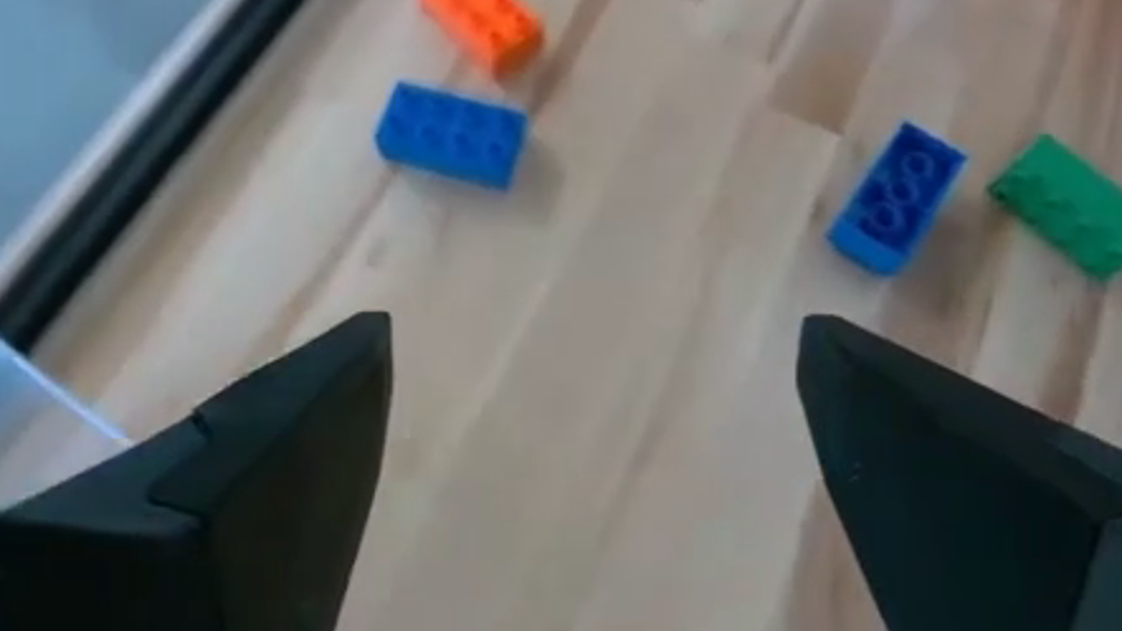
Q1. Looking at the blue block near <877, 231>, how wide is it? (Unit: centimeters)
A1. Close to 3.4 cm.

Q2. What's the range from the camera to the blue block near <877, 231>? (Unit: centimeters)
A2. The blue block near <877, 231> sits about 35.4 cm away.

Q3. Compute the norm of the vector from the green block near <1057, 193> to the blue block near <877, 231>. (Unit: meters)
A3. roughly 0.079 m

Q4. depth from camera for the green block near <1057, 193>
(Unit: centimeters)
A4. The camera is 35.2 cm from the green block near <1057, 193>.

